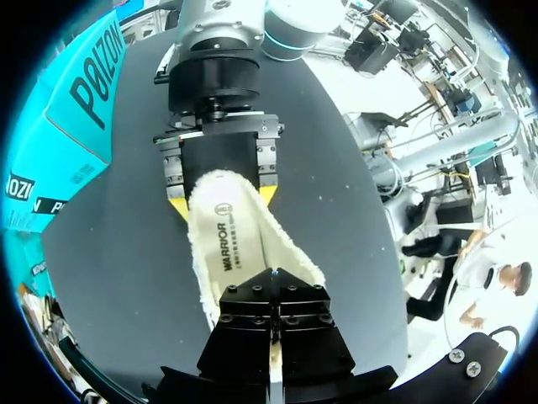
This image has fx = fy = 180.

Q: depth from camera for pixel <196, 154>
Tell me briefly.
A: 20.7 centimetres, roughly.
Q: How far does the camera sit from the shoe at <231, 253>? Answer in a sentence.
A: Its depth is about 17.6 centimetres.
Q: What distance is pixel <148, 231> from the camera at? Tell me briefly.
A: Maybe 18.0 centimetres.
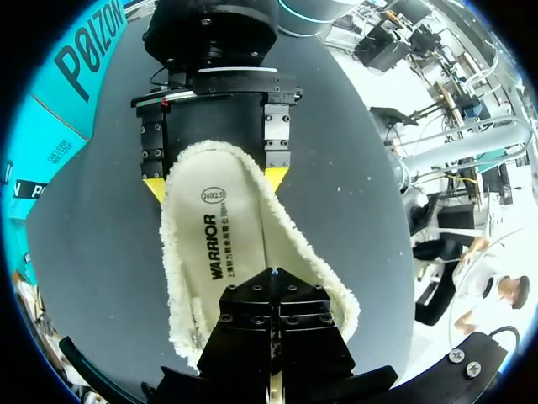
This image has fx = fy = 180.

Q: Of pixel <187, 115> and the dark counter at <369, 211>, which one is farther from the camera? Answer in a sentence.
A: The dark counter at <369, 211> is further.
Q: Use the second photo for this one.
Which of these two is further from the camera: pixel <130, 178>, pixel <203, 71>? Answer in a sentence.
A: Pixel <130, 178>, it's more distant.
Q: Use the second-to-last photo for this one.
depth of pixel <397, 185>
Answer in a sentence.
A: It's 83.5 centimetres away.
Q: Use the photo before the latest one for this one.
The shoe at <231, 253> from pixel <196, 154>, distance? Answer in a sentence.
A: I get 13.1 centimetres.
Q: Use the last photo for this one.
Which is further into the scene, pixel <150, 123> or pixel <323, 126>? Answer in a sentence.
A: Pixel <323, 126> lies farther out.
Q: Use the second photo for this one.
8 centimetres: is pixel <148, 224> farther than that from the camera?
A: Yes
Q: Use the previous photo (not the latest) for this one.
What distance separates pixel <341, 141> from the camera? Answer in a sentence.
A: The depth is 26.4 centimetres.
